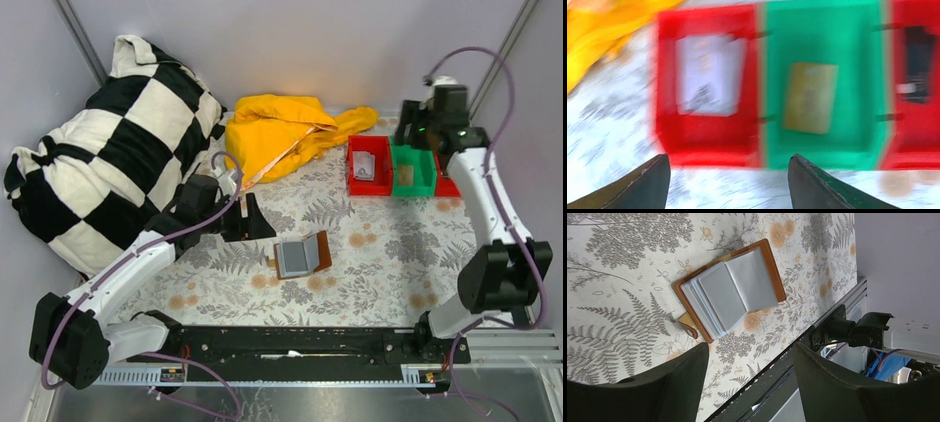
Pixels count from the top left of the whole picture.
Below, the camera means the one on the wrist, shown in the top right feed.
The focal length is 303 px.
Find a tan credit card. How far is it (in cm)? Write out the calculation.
Location: (809, 97)
Edge pixels: (805, 132), (814, 63)
Size in the image = √((814 − 805)² + (132 − 63)²) = 70 px
Real size ≈ 8.7 cm
Depth = focal length × real size ÷ size in the image = 303 × 8.7 ÷ 70 = 37.7 cm
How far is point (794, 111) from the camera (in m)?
0.38
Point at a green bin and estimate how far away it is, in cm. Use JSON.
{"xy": [825, 147], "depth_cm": 34.6}
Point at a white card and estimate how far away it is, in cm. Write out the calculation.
Location: (709, 74)
Edge pixels: (704, 112), (711, 36)
Size in the image = √((711 − 704)² + (112 − 36)²) = 76 px
Real size ≈ 9.9 cm
Depth = focal length × real size ÷ size in the image = 303 × 9.9 ÷ 76 = 39.5 cm
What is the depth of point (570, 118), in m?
0.43
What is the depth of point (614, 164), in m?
0.42
